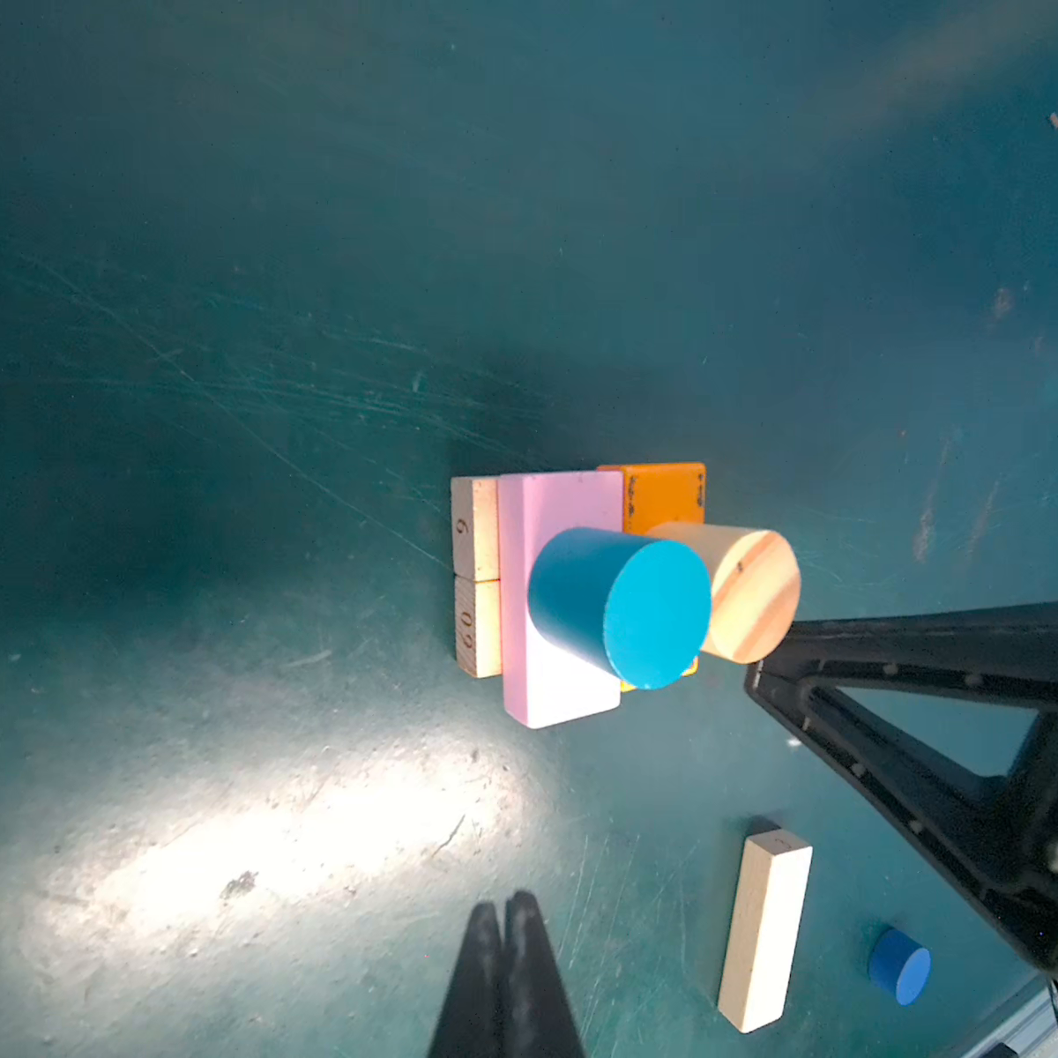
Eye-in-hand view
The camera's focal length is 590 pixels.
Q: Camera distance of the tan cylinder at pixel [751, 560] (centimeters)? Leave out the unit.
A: 13.9
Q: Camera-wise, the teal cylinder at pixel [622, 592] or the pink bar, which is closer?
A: teal cylinder
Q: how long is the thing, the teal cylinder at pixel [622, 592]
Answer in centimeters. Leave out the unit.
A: 4.2
